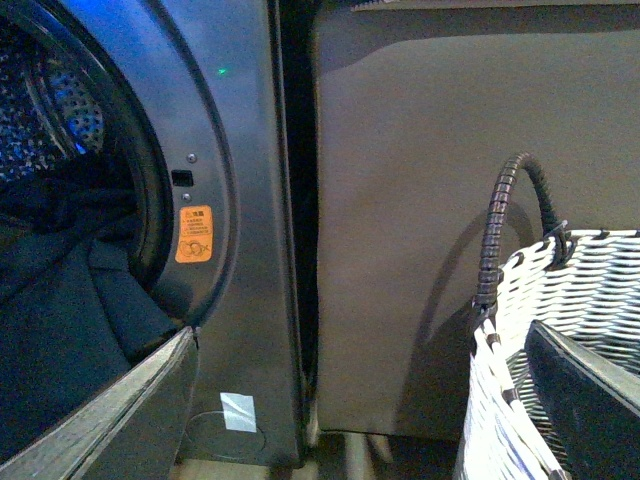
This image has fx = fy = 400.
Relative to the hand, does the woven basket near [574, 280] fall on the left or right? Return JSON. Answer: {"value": "right"}
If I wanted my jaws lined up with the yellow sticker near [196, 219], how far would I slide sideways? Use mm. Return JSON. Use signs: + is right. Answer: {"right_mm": -125}
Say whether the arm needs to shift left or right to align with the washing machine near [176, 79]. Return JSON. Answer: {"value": "left"}
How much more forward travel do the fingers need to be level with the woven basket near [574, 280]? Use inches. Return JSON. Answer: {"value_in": 8.5}
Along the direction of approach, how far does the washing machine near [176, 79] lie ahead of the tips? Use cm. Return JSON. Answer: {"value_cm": 25.6}
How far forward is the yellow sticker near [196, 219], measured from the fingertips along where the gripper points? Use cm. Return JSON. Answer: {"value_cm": 25.9}
